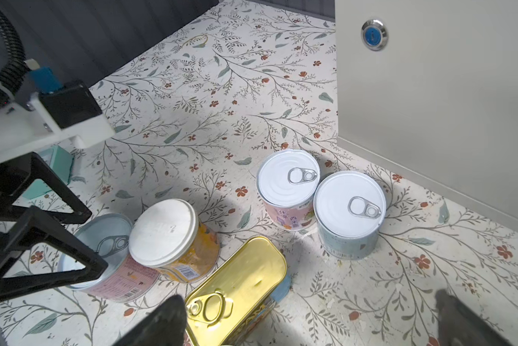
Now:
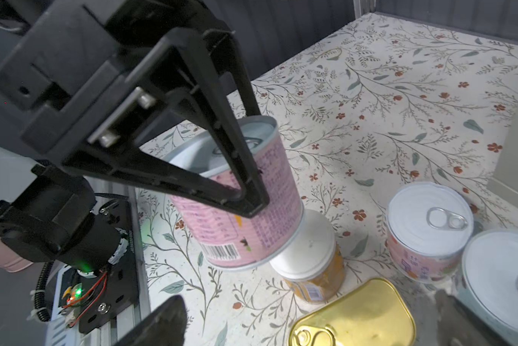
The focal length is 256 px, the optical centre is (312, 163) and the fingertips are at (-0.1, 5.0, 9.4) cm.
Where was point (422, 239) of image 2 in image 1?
[285, 195]
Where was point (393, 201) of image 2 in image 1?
[261, 171]
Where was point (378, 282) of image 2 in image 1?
[255, 240]
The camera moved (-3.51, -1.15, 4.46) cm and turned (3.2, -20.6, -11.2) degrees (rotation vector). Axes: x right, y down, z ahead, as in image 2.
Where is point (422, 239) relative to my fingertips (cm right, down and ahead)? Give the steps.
Same point in image 1: (285, 195)
Lens distortion: small
With the camera's turn undone = (285, 195) rotated by (-3.2, 20.6, 11.2) degrees = (371, 214)
Parallax in x = 371 - 422 = -51 px
Pixels from centre = 371 - 312 = 59 px
Depth = (focal length * move right - pixels from centre * move ahead) / parallax = (256 * (-3.51) - 59 * 4.46) / (-51) = (-898.56 - 263.14) / (-51) = -1161.7 / (-51) = 22.8 cm
Right of the camera: about 9.7 cm
Down from the camera: about 6.3 cm
From the fingertips = (right, down, depth) - fingertips = (9.7, 6.3, 22.8) - (-0.1, 5.0, 9.4) = (9.8, 1.3, 13.4) cm
Between the fingers? no
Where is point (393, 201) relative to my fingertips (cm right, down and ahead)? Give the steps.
Same point in image 1: (261, 171)
Lens distortion: small
With the camera's turn undone = (261, 171) rotated by (-3.2, 20.6, 11.2) degrees = (351, 184)
Parallax in x = 351 - 393 = -42 px
Pixels from centre = 351 - 312 = 39 px
Depth = (focal length * move right - pixels from centre * move ahead) / parallax = (256 * (-3.51) - 39 * 4.46) / (-42) = (-898.56 - 173.94) / (-42) = -1072.5 / (-42) = 25.5 cm
Right of the camera: about 8.1 cm
Down from the camera: about 3.6 cm
From the fingertips = (right, down, depth) - fingertips = (8.1, 3.6, 25.5) - (-0.1, 5.0, 9.4) = (8.2, -1.4, 16.1) cm
Between the fingers? no
